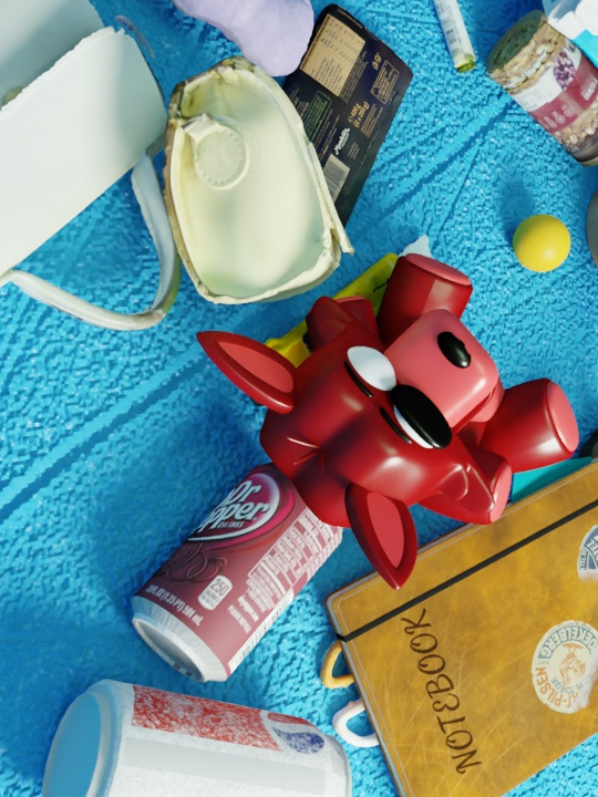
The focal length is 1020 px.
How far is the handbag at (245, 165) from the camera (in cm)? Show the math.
Edges: (202, 72), (286, 298)
Actual span ≈ 12.5 cm
Span in the image = √((286 - 202)² + (298 - 72)²) = 241 px
Distance = focal length · actual span / span in the image = 1020 · 12.5 / 241 = 52.9 cm
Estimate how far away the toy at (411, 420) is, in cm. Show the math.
Edges: (204, 331), (404, 584)
Actual span ≈ 17.4 cm
Span in the image = √((404 - 204)² + (584 - 331)²) = 323 px
Distance = focal length · actual span / span in the image = 1020 · 17.4 / 323 = 54.9 cm
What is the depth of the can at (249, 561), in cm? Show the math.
Edges: (303, 502), (160, 657)
Actual span ≈ 11.1 cm
Span in the image = √((303 - 160)² + (657 - 502)²) = 211 px
Distance = focal length · actual span / span in the image = 1020 · 11.1 / 211 = 53.7 cm
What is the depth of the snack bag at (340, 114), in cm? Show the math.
Edges: (331, 5), (343, 224)
Actual span ≈ 13.6 cm
Span in the image = √((343 - 331)² + (224 - 5)²) = 219 px
Distance = focal length · actual span / span in the image = 1020 · 13.6 / 219 = 63.3 cm
